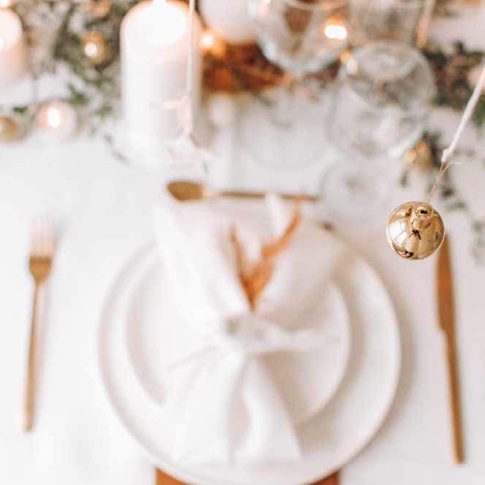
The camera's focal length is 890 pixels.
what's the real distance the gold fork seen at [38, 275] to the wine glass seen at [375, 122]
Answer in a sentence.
In the real scene, the gold fork seen at [38, 275] and the wine glass seen at [375, 122] are separated by 35.2 centimeters, point to point.
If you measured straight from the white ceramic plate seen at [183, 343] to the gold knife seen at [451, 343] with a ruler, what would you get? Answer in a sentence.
The Euclidean distance from the white ceramic plate seen at [183, 343] to the gold knife seen at [451, 343] measures 24.4 centimeters.
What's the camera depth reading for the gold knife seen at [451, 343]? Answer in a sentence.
The camera is separated from the gold knife seen at [451, 343] by 81.2 centimeters.
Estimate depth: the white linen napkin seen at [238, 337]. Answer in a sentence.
In this image, the depth of the white linen napkin seen at [238, 337] is roughly 71.4 centimeters.
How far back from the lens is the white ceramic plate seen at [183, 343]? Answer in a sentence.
The depth of the white ceramic plate seen at [183, 343] is 79.8 centimeters.
